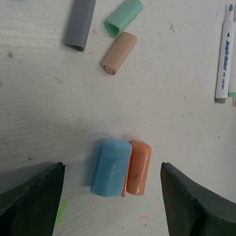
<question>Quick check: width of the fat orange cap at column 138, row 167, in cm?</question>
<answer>That'd be about 1.5 cm.</answer>
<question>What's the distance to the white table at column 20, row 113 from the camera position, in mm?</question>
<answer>Its depth is about 129 mm.</answer>
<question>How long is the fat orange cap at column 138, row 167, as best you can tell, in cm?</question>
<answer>Best guess, 4.2 cm.</answer>
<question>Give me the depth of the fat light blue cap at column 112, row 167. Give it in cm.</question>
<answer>Somewhere near 16.2 cm.</answer>
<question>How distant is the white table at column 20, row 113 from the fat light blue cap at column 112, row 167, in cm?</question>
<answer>approx 6.9 cm</answer>
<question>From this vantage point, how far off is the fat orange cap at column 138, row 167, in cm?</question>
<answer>17.8 cm.</answer>
